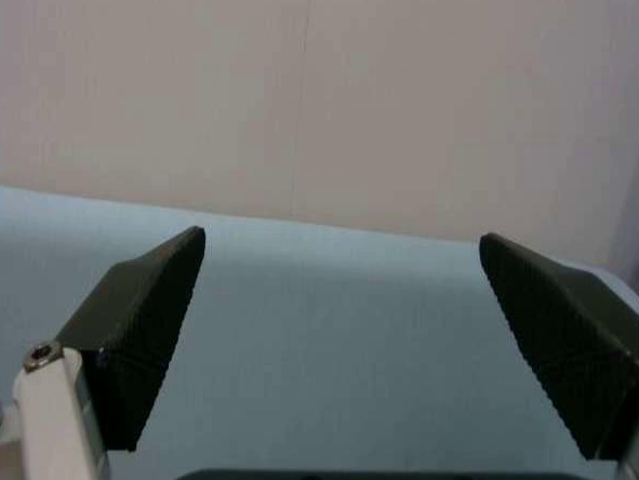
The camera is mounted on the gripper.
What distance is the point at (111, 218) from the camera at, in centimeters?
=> 52 centimeters
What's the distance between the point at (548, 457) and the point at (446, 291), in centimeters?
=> 34 centimeters
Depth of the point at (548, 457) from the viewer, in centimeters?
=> 67 centimeters
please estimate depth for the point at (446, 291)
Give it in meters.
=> 0.59 meters
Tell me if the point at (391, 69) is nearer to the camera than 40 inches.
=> yep
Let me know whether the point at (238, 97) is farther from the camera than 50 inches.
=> nope
